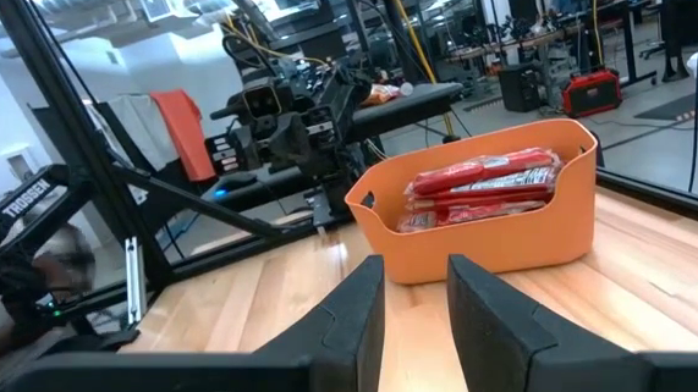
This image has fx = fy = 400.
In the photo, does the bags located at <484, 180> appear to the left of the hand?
no
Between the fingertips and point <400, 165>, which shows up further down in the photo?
In the photo, the fingertips appear further down.
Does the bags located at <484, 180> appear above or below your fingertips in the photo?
In the photo, the bags located at <484, 180> is above the fingertips.
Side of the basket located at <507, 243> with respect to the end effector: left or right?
Right, as far as I can tell.
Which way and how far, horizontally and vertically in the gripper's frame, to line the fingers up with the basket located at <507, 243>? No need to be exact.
It's 12 cm to the right and 13 cm down in the gripper's frame.
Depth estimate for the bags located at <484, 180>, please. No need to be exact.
It's roughly 47 cm from the lens.
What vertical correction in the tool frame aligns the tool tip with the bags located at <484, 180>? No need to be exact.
In the gripper's own frame, the vertical correction needed to align with the bags located at <484, 180> is 8 cm down.
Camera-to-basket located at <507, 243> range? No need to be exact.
It's 41 cm away.
